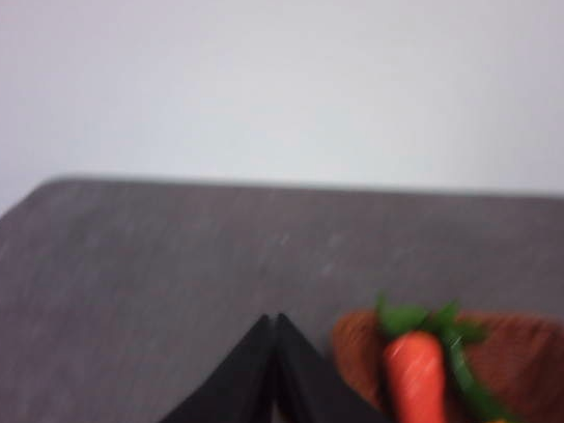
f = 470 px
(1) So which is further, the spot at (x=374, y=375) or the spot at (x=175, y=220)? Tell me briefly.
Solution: The spot at (x=175, y=220), I'd say.
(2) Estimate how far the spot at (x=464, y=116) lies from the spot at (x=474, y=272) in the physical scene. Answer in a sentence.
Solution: My estimate is 30.4cm.
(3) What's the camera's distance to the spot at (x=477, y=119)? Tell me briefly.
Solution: 77.6cm.
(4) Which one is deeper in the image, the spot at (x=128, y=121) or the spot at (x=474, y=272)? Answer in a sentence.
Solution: I think the spot at (x=128, y=121).
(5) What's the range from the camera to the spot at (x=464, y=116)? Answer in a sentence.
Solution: That's 77.2cm.
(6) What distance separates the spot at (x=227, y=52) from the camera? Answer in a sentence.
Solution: It's 70.7cm away.
